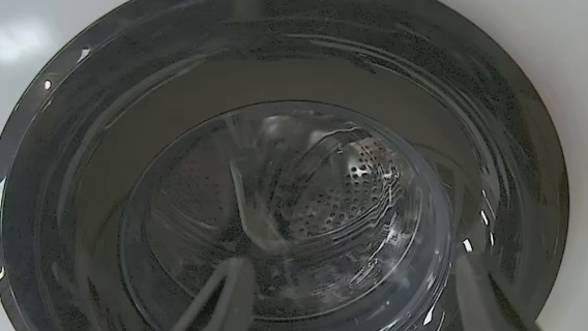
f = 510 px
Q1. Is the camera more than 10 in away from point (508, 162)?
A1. Yes

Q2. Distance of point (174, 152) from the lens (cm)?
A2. 41.6 cm

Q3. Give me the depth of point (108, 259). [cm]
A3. 45.3 cm

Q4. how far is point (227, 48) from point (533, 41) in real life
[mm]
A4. 240 mm

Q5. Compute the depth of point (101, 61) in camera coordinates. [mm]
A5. 376 mm

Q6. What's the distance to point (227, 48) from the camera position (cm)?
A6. 38.1 cm

